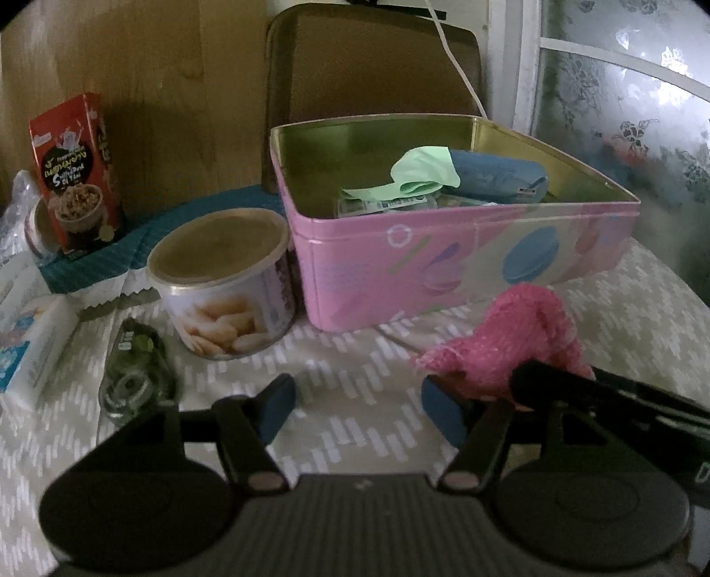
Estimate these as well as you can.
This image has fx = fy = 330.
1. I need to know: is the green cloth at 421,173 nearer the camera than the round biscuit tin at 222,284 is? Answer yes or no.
No
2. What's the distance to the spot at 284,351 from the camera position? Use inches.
7.1 in
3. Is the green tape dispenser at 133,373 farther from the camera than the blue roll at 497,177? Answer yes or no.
No
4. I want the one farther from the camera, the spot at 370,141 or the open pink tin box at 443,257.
The spot at 370,141
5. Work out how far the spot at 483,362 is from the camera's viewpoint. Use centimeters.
13.6 cm
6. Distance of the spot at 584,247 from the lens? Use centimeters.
21.1 cm
